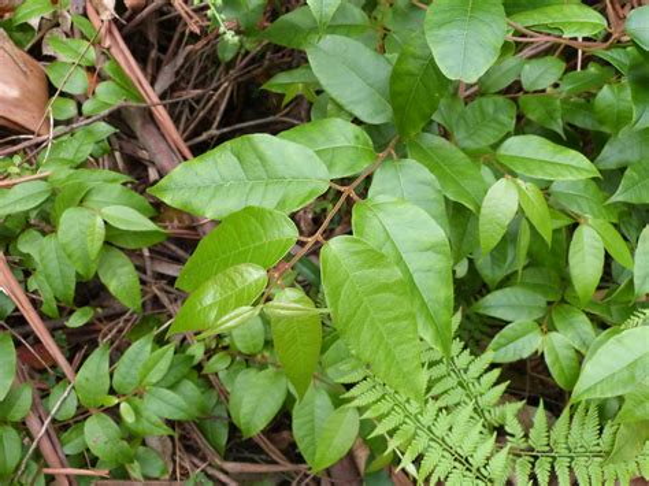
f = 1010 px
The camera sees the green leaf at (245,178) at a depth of 0.457 meters.
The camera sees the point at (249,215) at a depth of 0.436 meters.
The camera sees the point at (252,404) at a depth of 0.580 meters.
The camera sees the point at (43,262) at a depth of 0.561 meters.
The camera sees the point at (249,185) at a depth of 0.456 meters.
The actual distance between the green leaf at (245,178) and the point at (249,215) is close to 0.028 meters.
